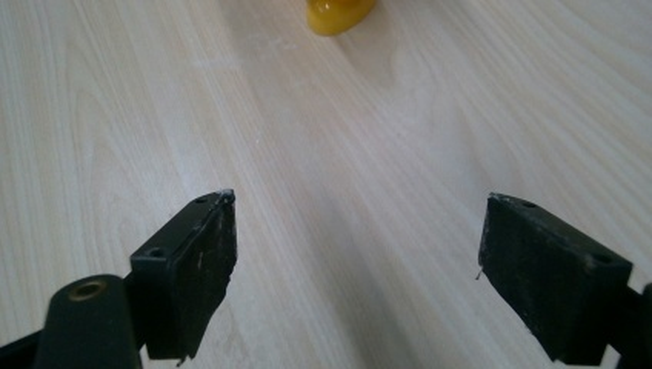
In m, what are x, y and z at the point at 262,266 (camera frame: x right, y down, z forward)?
(-0.031, 0.040, 0.162)

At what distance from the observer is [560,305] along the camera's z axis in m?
0.068

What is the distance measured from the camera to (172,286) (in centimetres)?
6.4

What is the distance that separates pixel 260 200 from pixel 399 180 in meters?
0.071

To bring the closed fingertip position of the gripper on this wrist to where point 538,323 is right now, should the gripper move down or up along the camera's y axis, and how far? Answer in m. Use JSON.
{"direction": "down", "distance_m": 0.025}

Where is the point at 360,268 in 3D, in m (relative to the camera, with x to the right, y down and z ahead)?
(0.017, 0.040, 0.157)

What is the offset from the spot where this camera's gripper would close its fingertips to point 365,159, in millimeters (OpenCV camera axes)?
(12, -20, 63)

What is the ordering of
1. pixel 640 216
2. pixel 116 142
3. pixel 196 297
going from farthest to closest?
pixel 116 142 → pixel 640 216 → pixel 196 297

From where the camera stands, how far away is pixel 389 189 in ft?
0.552

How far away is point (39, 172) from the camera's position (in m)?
0.190

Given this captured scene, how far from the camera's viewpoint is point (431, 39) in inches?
7.70

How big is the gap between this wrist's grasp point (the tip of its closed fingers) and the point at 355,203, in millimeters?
56

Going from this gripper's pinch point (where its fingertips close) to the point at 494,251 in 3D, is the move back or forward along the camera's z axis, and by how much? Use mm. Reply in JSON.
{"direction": "back", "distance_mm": 22}

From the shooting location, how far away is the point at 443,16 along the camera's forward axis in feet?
0.657

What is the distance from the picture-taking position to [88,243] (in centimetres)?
17.4

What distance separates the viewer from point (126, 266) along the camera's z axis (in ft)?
0.551

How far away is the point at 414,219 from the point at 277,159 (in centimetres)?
7.7

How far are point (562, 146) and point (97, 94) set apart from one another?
265mm

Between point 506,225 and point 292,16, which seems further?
point 292,16

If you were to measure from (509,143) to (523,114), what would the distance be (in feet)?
0.063

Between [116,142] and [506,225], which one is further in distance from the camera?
[116,142]

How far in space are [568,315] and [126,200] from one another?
0.193 meters

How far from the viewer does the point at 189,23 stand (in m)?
0.217

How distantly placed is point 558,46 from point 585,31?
0.018 m

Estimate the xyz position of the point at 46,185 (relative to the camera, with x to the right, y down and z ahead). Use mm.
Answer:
(-157, 1, 187)

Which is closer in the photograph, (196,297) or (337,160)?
(196,297)

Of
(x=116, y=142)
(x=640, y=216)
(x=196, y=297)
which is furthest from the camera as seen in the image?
(x=116, y=142)
